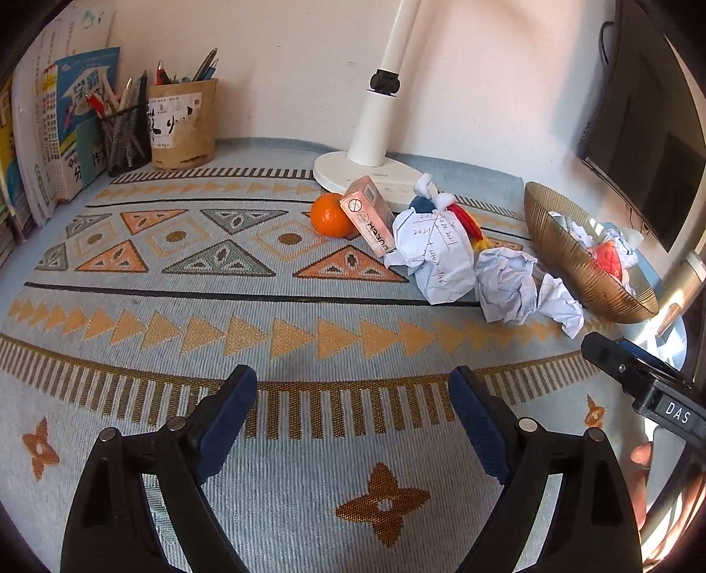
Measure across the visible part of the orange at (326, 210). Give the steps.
Physical size ~ 3.7 cm
Edge pixels: (320, 195), (338, 237)
Size in the image = sqrt((338 - 320)**2 + (237 - 195)**2) = 46 px
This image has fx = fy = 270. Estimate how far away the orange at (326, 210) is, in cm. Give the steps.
Depth = focal length * physical size / size in the image = 270 * 3.7 / 46 = 21.7 cm
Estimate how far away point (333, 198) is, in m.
0.208
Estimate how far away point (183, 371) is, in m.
0.120
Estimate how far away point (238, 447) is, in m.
0.103
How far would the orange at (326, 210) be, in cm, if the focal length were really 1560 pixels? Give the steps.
Depth = focal length * physical size / size in the image = 1560 * 3.7 / 46 = 125.5 cm
